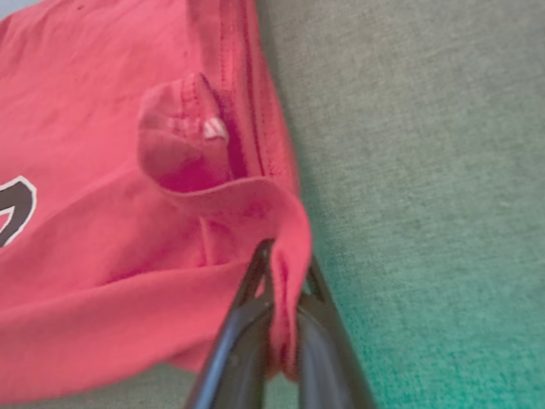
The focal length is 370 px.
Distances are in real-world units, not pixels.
Operator: How far apart, point to point, are the spot at pixel x=11, y=363 and the spot at pixel x=210, y=149? Roughly is fine.
Robot: 11 cm
Operator: How far from the camera would you say the spot at pixel x=210, y=149 is? Roughly is fine.
Robot: I'd estimate 12 cm.
Operator: Depth of the spot at pixel x=126, y=183 from the viewer? Roughly is fine.
Robot: The spot at pixel x=126, y=183 sits about 13 cm away.
